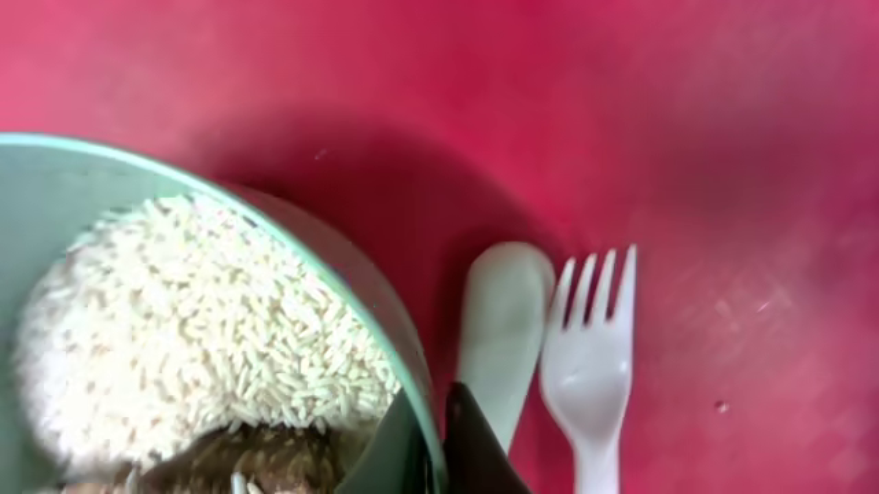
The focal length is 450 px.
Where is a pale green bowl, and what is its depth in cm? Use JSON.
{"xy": [83, 192], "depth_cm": 9.2}
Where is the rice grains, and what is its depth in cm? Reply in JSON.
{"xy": [192, 330], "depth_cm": 10.0}
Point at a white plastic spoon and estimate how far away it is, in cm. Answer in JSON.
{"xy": [501, 330], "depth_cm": 11.1}
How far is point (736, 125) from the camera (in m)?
0.109
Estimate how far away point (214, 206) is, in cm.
9.7
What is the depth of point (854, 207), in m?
0.117
